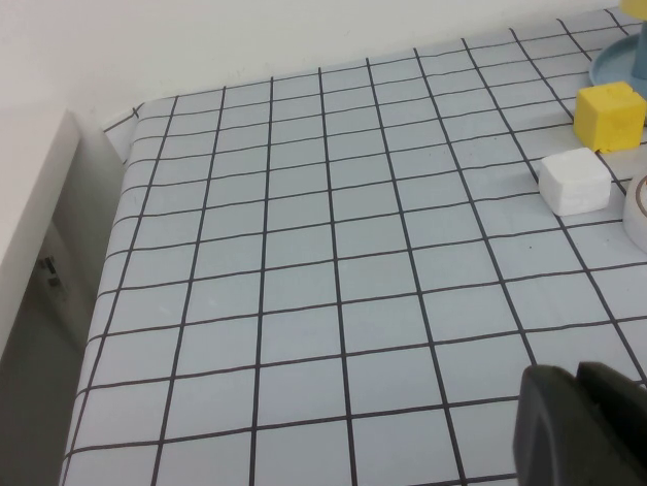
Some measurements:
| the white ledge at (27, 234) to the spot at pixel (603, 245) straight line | 41 centimetres |
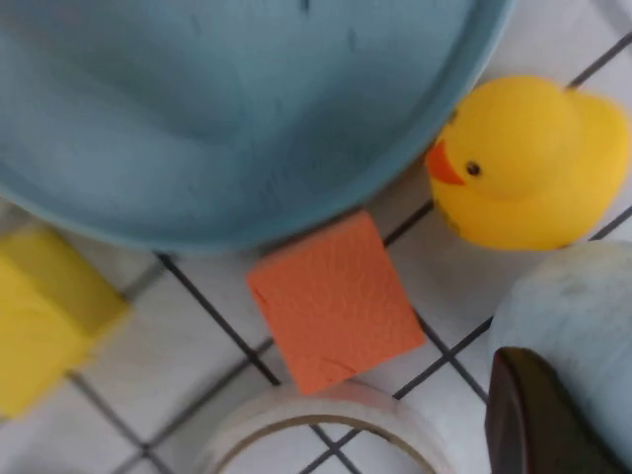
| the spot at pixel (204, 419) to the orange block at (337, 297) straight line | 8 centimetres |
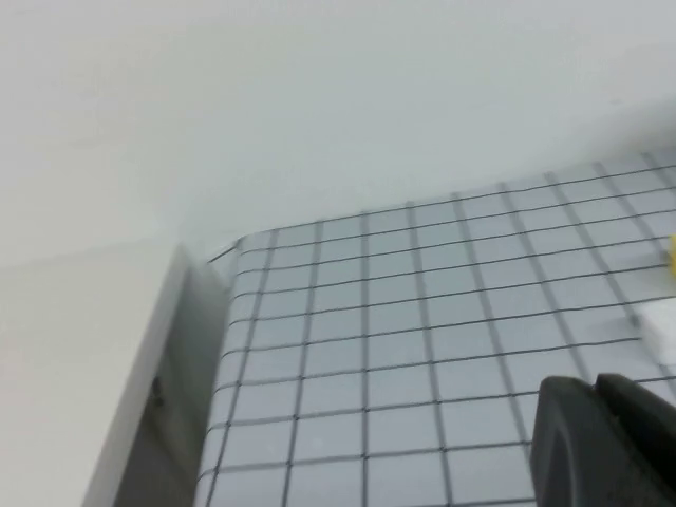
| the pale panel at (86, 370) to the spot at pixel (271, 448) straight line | 20 centimetres |
